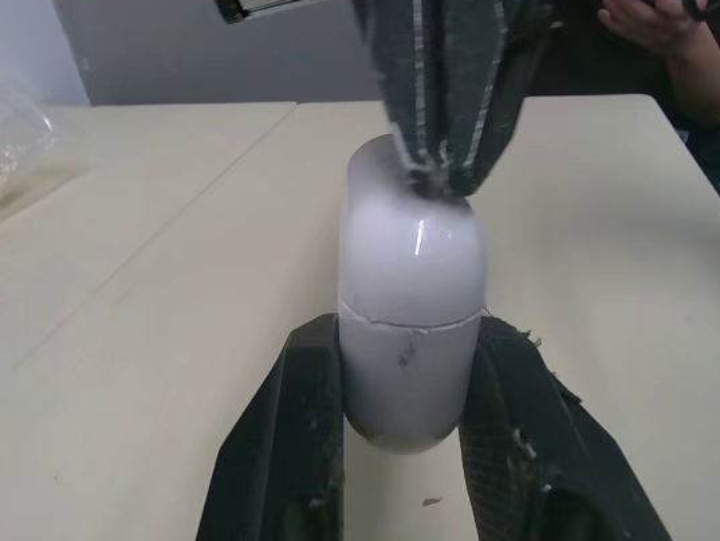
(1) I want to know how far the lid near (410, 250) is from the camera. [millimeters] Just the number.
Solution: 66
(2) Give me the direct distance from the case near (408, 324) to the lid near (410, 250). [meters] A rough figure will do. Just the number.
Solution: 0.01
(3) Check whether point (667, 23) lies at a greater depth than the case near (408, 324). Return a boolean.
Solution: true
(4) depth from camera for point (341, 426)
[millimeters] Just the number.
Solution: 64
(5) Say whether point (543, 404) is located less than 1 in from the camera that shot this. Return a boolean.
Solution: false
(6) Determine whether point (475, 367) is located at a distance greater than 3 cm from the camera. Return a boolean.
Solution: true
